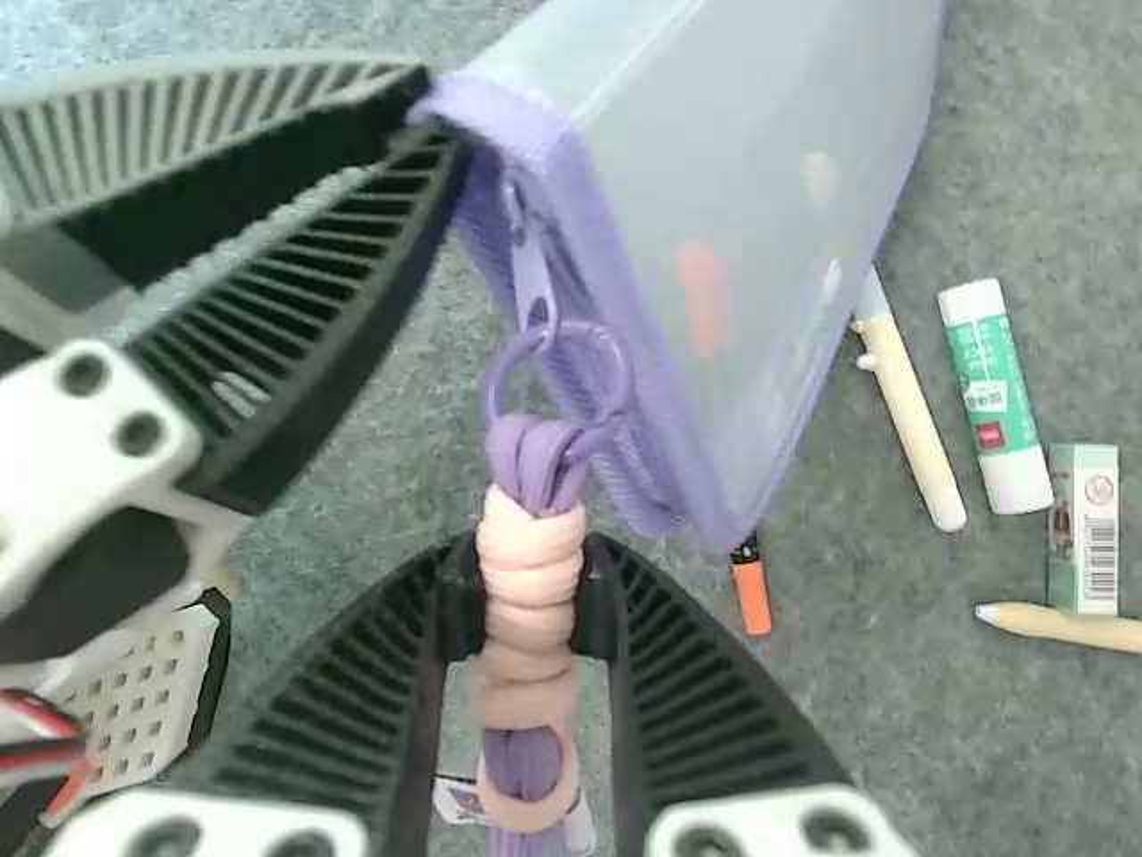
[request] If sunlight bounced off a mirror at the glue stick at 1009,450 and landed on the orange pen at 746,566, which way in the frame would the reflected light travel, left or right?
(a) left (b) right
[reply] (a) left
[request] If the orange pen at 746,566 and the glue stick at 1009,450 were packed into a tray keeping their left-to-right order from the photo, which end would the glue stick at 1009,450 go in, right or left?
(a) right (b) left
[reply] (a) right
